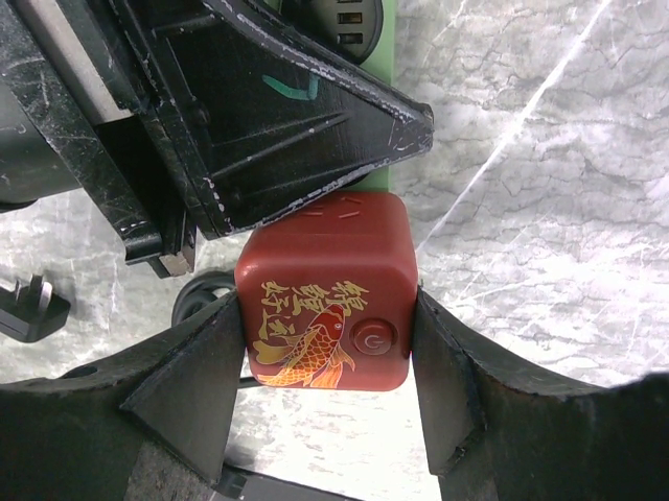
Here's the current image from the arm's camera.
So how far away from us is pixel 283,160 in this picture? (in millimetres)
134 mm.
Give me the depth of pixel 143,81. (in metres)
0.093 m.
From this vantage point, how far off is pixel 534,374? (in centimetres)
7.4 cm.
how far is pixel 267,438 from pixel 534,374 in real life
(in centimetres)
29.4 cm.
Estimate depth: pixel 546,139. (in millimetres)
177 mm.
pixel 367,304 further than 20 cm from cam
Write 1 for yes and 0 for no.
0
